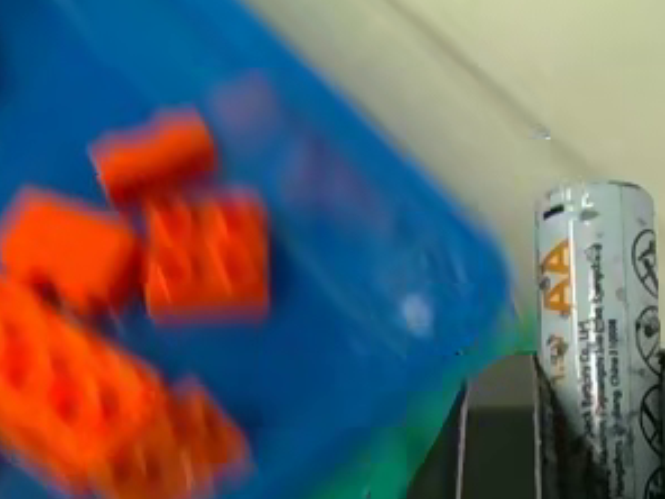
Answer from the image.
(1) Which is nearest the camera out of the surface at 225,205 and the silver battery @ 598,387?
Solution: the silver battery @ 598,387
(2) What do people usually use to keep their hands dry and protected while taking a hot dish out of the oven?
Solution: Oven mitts
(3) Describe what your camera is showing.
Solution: Several orange toy bricks sit on a blue plastic surface at the left, while a pale AA battery stands out beside a dark gripper part at the lower right.
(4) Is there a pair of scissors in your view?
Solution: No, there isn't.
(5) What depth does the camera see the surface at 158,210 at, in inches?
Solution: 9.9 inches
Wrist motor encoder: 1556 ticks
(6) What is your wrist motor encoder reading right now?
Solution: 1556 ticks
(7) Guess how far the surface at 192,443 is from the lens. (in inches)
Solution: 8.1 inches
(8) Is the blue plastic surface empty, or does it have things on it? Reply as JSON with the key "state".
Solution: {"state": "has things on it"}
